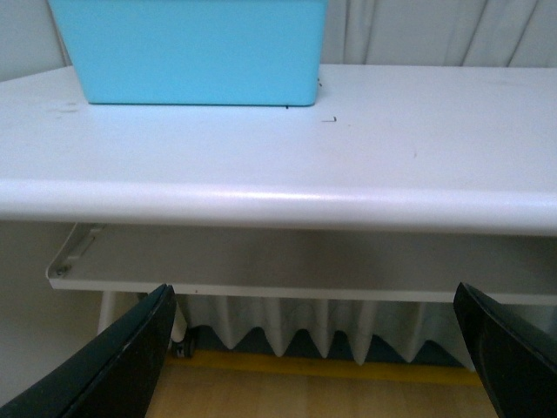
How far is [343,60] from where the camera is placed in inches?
24.08

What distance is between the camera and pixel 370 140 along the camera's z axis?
0.303m

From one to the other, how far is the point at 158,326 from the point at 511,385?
0.277ft

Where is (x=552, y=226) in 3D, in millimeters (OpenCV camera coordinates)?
(171, 8, 215)

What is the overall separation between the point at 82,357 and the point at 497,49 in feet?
2.374

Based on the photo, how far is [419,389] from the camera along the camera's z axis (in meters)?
0.830

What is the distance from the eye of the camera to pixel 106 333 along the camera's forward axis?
7.7cm

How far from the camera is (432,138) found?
31.1 cm

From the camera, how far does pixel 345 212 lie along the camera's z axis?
216 millimetres

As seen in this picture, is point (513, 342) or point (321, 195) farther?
point (321, 195)

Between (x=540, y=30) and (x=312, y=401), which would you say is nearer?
(x=540, y=30)

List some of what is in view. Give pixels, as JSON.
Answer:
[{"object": "tray shelf", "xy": [287, 266]}]

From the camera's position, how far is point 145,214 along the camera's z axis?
221mm

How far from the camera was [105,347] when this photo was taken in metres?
0.072

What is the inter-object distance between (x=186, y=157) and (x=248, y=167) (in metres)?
0.052

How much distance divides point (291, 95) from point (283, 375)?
2.369 feet

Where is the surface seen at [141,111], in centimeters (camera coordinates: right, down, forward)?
(-14.1, -10.5, 35.6)
